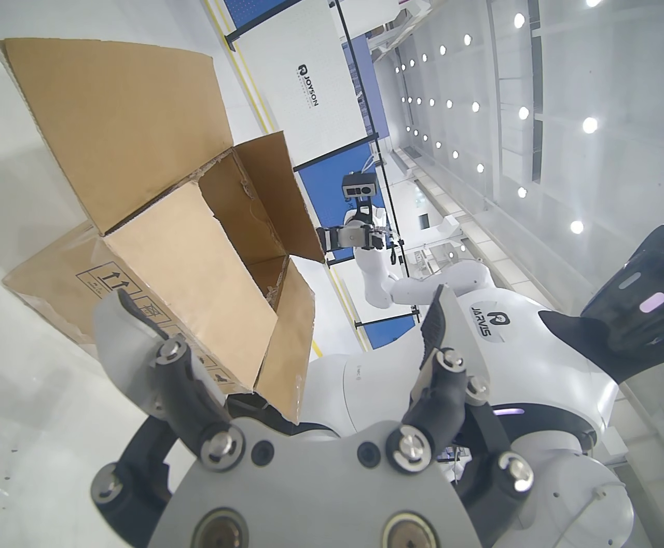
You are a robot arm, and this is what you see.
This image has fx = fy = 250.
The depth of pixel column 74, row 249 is 18.4 centimetres.
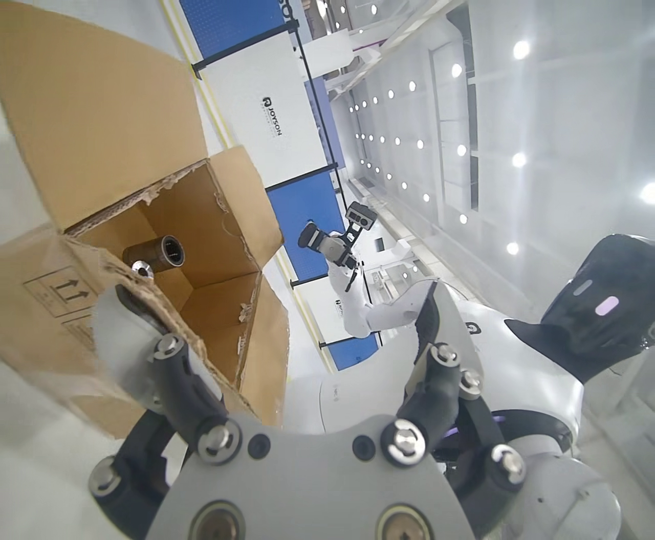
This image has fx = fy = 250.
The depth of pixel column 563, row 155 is 326.9 centimetres.
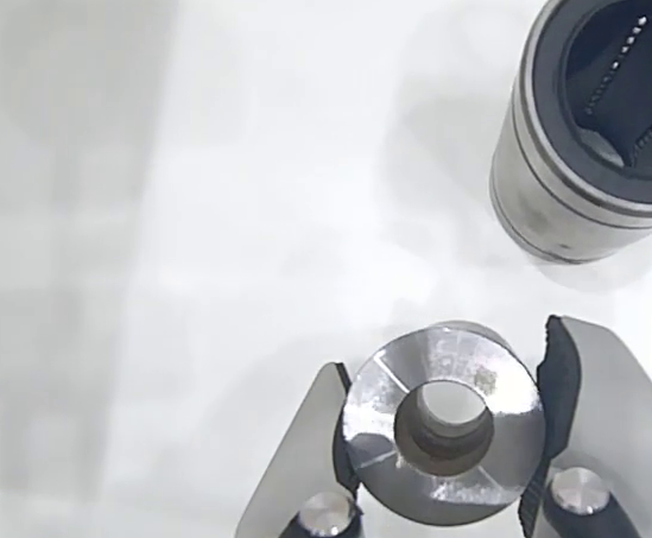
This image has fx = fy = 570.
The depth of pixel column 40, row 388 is 20.0 centimetres.
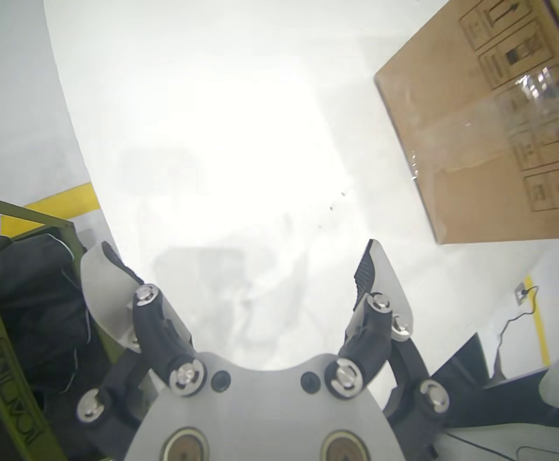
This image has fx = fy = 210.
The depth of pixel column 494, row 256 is 30.3 centimetres.
